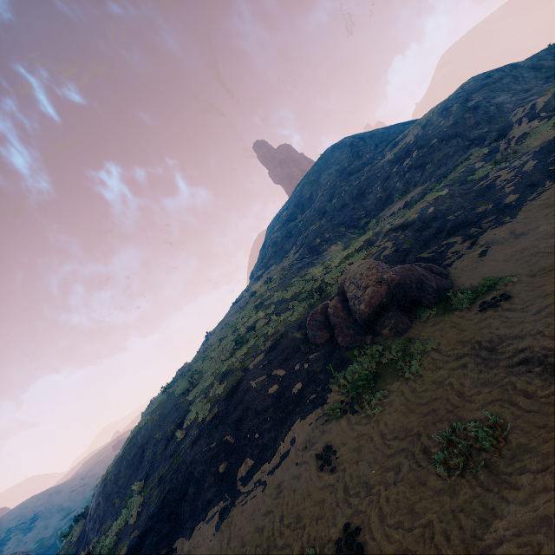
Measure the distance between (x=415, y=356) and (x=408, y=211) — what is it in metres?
14.1

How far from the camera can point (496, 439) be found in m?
4.24

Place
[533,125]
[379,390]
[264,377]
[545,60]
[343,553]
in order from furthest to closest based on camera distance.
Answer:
[545,60], [533,125], [264,377], [379,390], [343,553]

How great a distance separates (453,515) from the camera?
3.77 m

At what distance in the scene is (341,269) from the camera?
16969 mm

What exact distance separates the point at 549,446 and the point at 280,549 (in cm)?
552

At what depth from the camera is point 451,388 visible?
6.11 m

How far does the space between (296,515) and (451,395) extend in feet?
14.6

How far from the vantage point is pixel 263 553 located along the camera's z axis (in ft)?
20.3

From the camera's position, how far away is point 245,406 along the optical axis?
36.7 feet

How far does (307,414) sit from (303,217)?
1319 inches

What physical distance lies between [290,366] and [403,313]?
4.90 m

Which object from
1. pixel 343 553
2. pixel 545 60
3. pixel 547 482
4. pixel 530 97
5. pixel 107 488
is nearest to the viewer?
pixel 547 482

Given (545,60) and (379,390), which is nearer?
(379,390)

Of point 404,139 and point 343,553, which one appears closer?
point 343,553

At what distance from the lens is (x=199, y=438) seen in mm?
11523

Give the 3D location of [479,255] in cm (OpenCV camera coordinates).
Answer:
(748, -82, 1026)

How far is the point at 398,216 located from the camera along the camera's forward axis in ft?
64.3

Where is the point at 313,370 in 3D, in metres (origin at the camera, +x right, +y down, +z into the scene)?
(1.38, 3.57, 10.64)

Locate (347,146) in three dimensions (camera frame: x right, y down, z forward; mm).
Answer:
(10786, -20299, 42875)

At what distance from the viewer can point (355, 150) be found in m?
40.8

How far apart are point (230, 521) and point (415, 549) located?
6105mm

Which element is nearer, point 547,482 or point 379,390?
point 547,482
